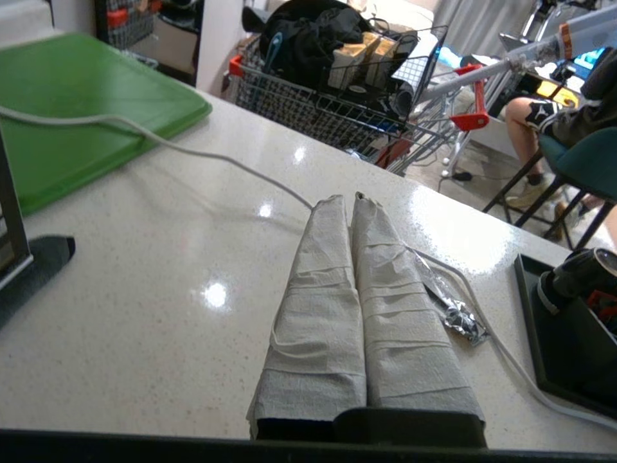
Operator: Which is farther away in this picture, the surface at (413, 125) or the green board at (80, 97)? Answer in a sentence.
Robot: That's the surface at (413, 125).
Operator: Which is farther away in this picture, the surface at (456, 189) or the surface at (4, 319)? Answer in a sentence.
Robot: That's the surface at (456, 189).
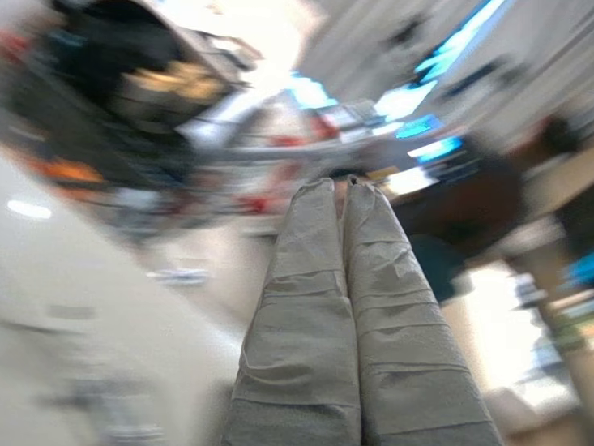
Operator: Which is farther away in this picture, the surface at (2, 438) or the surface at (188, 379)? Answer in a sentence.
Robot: That's the surface at (188, 379).
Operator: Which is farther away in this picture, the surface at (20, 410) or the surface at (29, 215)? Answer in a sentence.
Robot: That's the surface at (29, 215).
